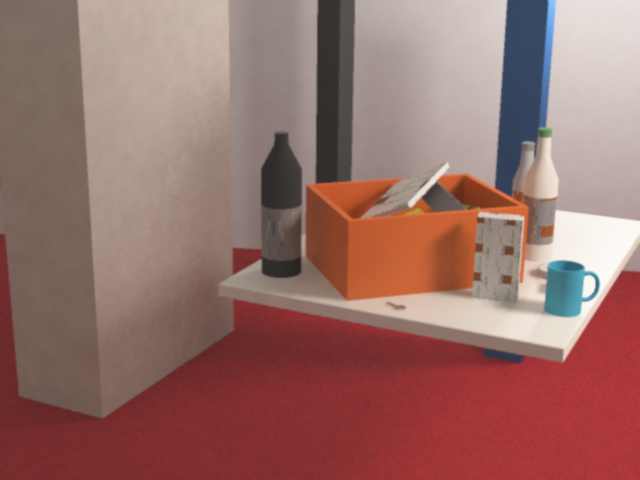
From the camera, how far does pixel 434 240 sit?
6.943 feet

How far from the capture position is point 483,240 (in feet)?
6.820

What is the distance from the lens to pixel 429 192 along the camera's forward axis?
2209 millimetres

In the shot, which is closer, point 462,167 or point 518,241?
point 518,241

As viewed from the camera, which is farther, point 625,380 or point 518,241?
point 625,380

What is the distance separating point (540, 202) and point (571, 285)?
34.6 cm

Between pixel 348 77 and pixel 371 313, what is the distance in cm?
217.5

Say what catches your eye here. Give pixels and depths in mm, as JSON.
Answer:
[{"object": "book", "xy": [406, 192], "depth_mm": 2203}]

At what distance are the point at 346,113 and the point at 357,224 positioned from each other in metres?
2.100

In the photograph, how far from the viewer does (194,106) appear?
3435mm

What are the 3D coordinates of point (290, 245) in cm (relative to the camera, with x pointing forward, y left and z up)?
(220.6, 6.3, -1.2)

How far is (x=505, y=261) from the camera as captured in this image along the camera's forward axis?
207.9cm

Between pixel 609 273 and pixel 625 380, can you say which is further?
pixel 625 380

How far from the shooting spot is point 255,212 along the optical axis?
4806 millimetres

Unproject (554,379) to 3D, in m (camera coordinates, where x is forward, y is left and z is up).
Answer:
(3.532, -0.807, -0.480)

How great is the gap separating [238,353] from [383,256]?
1.714 metres

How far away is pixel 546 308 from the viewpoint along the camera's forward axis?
204.8 centimetres

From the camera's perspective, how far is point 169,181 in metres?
3.365
